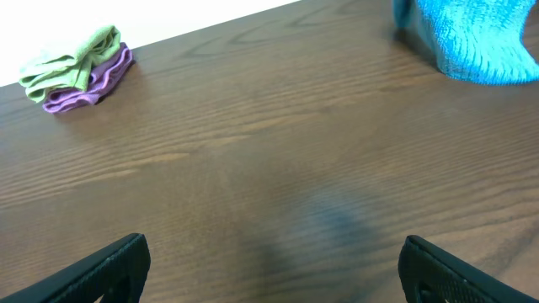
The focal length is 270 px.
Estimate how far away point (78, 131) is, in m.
0.39
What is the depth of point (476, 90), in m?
0.30
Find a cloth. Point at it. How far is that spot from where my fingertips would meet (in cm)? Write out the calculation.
Where the fingertips would meet: pixel (268, 248), depth ≈ 9.5 cm
Cloth: pixel (66, 99), depth ≈ 41.3 cm
Ahead = object depth - fingertip depth = 41.3 - 9.5 = 31.8 cm
Right of the fingertips ≈ -31.3 cm
Down from the fingertips ≈ -11.4 cm
Distance = √(ahead² + right² + down²) = √(31.8² + (-31.3)² + (-11.4)²) = 46.1 cm
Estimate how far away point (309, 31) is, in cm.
46.9
